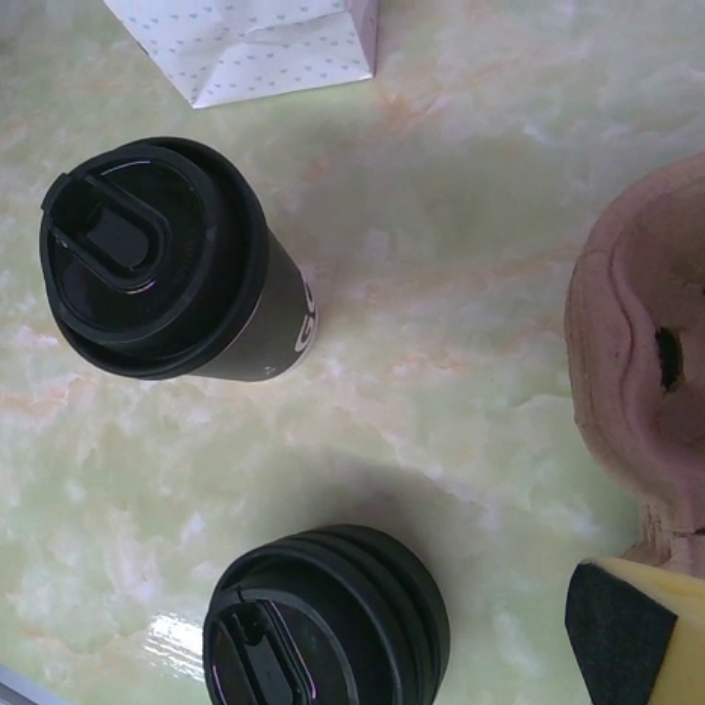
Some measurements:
1. Keeping the black lid located at (320, 637) where it is, which way must the cup located at (169, 278) be moved to reach it, right or left?
Right.
2. Toward the cup located at (169, 278), does the black lid located at (320, 637) need to move up or down in the image?
Up.
